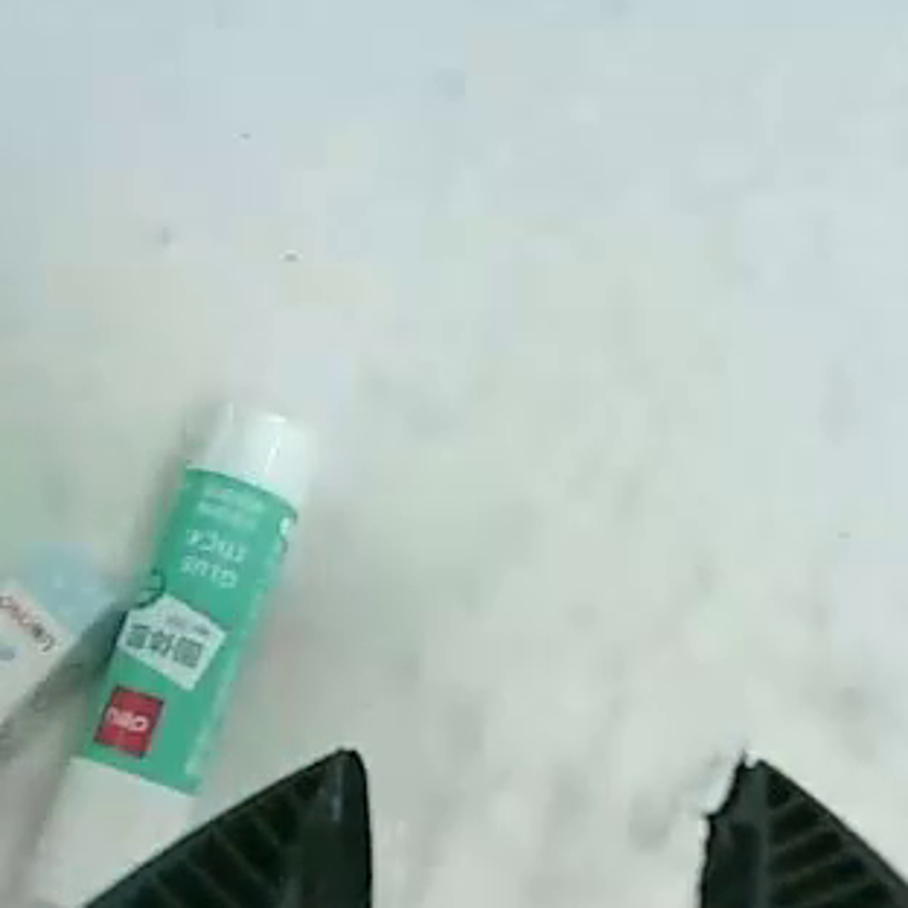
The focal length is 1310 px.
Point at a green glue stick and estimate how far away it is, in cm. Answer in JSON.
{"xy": [132, 778], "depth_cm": 19.5}
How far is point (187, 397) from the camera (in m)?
0.231
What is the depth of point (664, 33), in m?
0.241
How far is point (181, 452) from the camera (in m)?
0.228
